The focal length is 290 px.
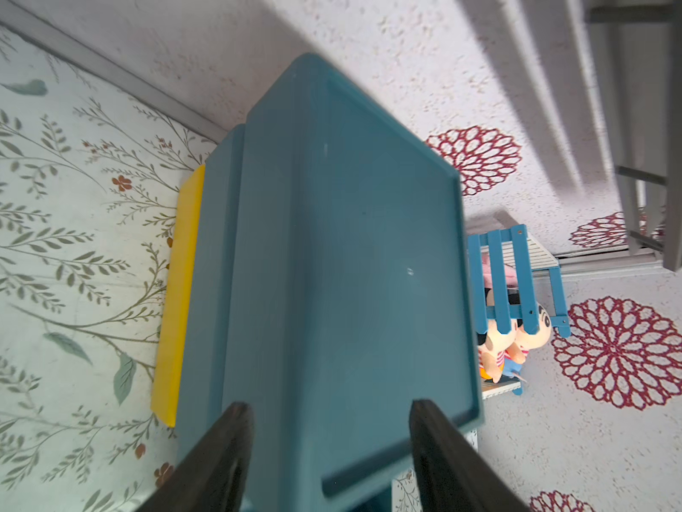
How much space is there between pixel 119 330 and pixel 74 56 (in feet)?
0.788

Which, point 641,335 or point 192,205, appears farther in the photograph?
point 641,335

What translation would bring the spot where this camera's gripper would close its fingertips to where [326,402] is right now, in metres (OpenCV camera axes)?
(-0.006, 0.010, 0.029)

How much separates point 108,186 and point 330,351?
264mm

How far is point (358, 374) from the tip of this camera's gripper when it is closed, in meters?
0.046

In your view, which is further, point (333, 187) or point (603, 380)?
point (603, 380)

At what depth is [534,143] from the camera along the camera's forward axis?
14.98 inches

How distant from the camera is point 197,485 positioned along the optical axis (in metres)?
0.066

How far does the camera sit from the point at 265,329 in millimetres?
135

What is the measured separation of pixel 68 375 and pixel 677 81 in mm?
424

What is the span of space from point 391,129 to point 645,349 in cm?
78.4

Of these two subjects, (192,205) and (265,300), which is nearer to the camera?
(265,300)

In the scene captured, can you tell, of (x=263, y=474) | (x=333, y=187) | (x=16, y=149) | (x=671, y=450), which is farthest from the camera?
(x=671, y=450)

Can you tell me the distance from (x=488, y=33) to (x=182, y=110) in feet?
1.067

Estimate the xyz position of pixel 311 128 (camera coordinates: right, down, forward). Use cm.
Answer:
(-1.5, -6.0, 14.3)

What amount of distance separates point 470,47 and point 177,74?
298mm

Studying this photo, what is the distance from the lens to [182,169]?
307mm

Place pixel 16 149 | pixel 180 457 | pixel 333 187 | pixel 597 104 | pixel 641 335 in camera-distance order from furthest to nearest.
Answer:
pixel 641 335, pixel 597 104, pixel 16 149, pixel 180 457, pixel 333 187

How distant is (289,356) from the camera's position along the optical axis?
0.120m

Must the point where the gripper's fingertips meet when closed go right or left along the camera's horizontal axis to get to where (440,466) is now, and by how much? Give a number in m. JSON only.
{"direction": "right", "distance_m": 0.024}

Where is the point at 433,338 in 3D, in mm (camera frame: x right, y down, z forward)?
(63, 53, 198)

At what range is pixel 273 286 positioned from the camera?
0.135m

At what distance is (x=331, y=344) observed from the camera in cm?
13.2

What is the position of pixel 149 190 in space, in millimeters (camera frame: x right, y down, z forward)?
(-190, -61, 282)

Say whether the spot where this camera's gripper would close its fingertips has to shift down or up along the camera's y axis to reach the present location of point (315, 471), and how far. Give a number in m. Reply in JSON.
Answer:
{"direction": "down", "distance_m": 0.031}

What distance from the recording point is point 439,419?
0.077 m

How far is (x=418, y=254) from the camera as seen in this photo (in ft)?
0.661
